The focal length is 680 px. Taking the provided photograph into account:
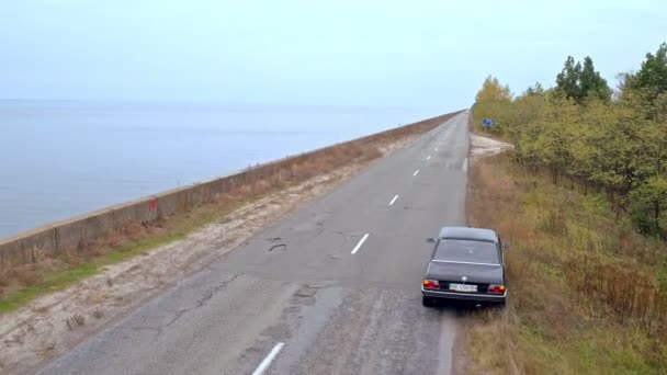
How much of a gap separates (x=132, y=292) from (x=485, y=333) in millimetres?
6302

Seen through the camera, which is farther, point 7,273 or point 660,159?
point 660,159

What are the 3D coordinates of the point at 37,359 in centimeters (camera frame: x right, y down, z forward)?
(-393, 228, 897)

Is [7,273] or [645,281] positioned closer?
[7,273]

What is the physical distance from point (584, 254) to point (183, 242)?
34.3 ft

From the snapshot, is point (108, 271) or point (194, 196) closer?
point (108, 271)

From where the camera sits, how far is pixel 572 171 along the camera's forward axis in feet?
101

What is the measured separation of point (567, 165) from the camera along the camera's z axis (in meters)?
33.1

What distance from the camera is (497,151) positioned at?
168 feet

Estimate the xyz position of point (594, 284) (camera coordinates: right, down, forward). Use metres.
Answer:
(5.53, 2.06, 14.34)

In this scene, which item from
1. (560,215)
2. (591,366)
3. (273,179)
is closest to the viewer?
(591,366)

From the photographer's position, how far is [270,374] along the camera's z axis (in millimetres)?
8648

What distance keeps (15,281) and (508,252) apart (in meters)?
10.4

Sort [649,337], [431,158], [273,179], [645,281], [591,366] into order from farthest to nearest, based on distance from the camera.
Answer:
1. [431,158]
2. [273,179]
3. [645,281]
4. [649,337]
5. [591,366]

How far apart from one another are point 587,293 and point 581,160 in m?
16.5

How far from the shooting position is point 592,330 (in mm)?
11547

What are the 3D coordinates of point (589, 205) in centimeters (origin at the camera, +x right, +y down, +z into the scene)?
(1089, 77, 2870)

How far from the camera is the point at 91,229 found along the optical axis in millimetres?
15305

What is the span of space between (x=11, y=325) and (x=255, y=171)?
17.3 meters

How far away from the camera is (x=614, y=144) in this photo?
26.3m

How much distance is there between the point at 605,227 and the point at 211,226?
581 inches

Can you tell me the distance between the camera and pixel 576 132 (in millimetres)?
30812

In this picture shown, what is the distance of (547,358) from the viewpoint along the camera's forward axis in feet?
32.1
